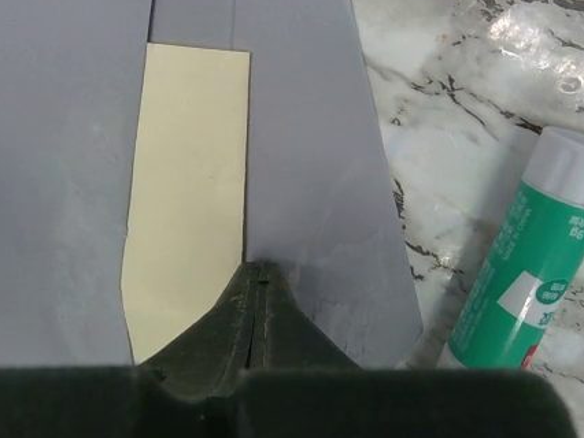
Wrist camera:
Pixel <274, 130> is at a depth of 5.4 inches.
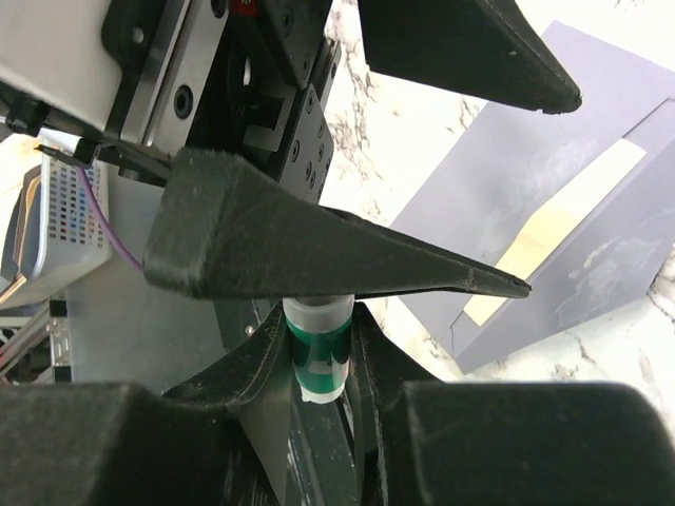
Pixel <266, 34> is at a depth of 3.6 inches.
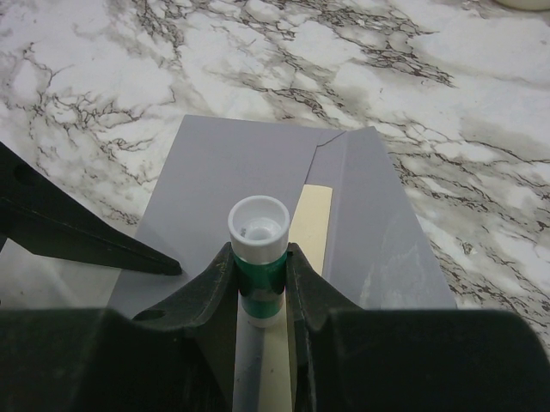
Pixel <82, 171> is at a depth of 8.5 inches.
